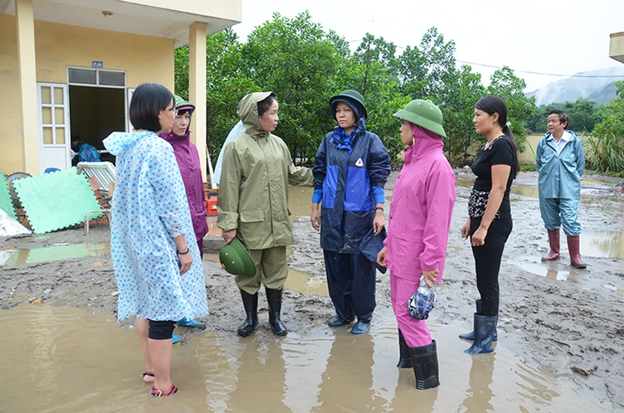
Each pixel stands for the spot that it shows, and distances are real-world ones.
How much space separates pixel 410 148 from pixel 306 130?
11.6 meters

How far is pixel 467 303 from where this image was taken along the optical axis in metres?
4.63

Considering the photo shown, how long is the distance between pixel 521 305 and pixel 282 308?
2.20 metres

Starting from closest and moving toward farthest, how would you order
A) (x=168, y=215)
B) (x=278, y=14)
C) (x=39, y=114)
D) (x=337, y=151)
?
(x=168, y=215)
(x=337, y=151)
(x=39, y=114)
(x=278, y=14)

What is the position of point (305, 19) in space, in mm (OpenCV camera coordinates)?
(-191, -5429, 14211)

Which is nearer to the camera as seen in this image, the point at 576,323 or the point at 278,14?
the point at 576,323

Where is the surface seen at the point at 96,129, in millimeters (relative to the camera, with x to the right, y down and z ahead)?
(-6485, -2321, 14742)

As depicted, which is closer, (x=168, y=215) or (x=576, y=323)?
(x=168, y=215)

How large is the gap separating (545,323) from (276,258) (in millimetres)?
2310

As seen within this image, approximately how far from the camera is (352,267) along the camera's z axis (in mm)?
3955

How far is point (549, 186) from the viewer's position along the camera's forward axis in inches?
239

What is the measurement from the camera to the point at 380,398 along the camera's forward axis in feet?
9.75

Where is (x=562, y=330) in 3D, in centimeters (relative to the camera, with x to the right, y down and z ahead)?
(201, 100, 394)

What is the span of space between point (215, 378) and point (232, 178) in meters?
1.42

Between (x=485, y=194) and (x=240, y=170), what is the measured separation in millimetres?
1822

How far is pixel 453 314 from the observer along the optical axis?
4.37 meters

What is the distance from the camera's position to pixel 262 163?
3.72 m

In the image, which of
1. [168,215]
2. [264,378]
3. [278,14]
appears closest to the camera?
[168,215]

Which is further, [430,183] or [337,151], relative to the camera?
[337,151]

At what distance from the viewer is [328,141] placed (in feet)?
13.1

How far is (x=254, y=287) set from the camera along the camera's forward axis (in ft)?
12.7

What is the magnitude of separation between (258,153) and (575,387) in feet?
8.75

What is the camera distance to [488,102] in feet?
11.6
